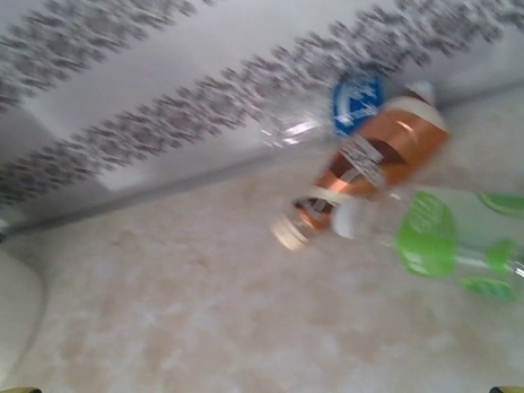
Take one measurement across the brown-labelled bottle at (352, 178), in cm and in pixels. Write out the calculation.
Real size ≈ 16.3 cm
Edges: (281, 241), (434, 107)
Size in the image = sqrt((434 - 281)^2 + (241 - 107)^2) = 203 px
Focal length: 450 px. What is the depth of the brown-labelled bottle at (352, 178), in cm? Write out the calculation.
Depth = focal length * real size / size in the image = 450 * 16.3 / 203 = 36.1 cm
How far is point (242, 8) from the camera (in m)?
0.396
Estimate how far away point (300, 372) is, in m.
0.339
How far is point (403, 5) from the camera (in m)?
0.371
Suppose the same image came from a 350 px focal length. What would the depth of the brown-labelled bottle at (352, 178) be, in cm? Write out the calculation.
Depth = focal length * real size / size in the image = 350 * 16.3 / 203 = 28.1 cm
